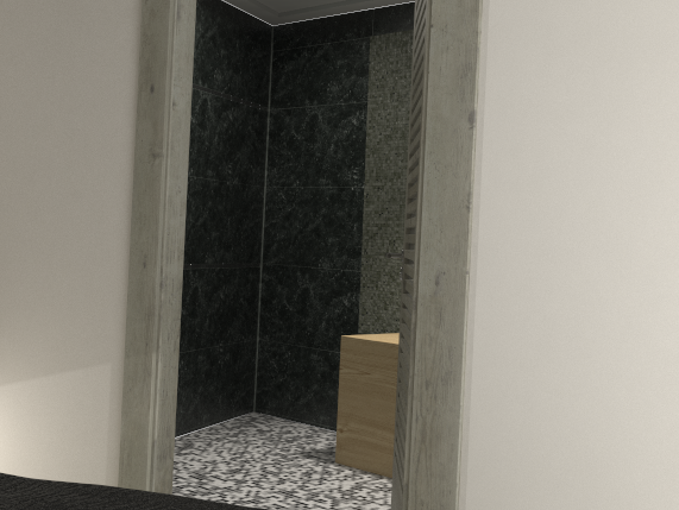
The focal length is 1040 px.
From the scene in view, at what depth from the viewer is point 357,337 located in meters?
5.93

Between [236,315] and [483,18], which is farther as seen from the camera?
[236,315]

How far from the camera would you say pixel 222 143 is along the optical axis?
6.90 m

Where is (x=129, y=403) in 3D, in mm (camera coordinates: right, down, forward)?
(-843, 596, 4235)

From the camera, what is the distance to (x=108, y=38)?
4334 millimetres

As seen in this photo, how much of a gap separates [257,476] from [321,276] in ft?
6.02

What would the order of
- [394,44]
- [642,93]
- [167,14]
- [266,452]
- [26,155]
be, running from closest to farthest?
[642,93] < [167,14] < [26,155] < [266,452] < [394,44]

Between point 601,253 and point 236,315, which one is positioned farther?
point 236,315

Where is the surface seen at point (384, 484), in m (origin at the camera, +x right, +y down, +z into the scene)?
(0.24, 1.21, 5.51)

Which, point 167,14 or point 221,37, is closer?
point 167,14

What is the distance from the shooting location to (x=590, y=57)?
3349 millimetres

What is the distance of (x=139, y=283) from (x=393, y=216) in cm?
266

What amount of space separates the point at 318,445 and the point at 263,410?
1110 mm

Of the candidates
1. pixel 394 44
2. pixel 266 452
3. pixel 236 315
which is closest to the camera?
pixel 266 452

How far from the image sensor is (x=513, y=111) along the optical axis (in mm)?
3439

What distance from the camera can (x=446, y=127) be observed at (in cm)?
353

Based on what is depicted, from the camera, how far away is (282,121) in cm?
742

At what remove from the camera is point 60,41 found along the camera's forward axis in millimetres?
4475

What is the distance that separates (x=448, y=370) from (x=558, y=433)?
417mm

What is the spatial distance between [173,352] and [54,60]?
53.9 inches

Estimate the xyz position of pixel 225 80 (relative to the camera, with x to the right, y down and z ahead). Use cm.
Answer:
(-75, -116, 688)

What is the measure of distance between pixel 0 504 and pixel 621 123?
2.25m

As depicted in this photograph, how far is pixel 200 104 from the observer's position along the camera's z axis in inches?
259
